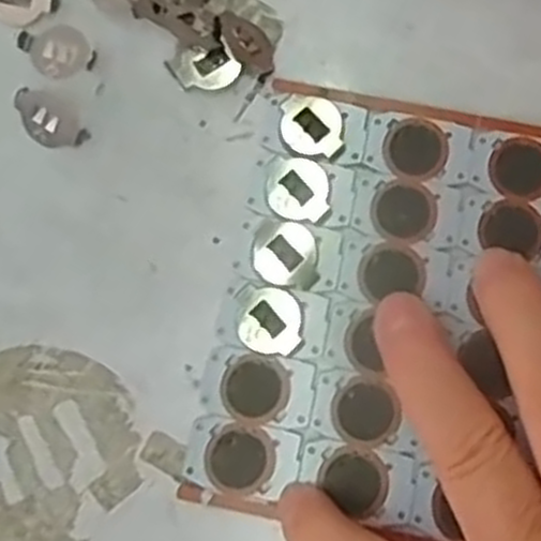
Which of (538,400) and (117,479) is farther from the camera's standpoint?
(117,479)

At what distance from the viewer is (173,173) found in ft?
0.80

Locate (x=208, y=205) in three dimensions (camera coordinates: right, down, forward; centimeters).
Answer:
(-1.7, -1.9, 24.0)

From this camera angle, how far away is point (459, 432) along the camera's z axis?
19.4cm

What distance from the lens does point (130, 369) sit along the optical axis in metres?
0.24

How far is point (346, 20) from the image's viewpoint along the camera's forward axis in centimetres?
24.2

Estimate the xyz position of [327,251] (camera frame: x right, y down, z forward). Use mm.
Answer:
(16, -5, 231)

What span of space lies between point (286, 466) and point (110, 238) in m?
0.08

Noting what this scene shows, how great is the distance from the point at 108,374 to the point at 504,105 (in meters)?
0.13

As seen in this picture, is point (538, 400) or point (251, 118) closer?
point (538, 400)

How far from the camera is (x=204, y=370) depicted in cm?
23.4

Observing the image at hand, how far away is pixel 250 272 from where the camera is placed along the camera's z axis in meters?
0.23

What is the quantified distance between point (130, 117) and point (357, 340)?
0.300 feet

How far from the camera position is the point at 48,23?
250 mm

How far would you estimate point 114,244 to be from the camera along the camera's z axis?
0.24m

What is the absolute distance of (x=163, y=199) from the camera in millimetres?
242

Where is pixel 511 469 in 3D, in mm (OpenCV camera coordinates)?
(54, 44, 188)

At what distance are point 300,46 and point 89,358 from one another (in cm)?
10.6

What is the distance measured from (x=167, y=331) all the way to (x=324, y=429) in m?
0.05

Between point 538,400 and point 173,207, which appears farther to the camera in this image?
point 173,207

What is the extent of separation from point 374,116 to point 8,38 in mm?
110
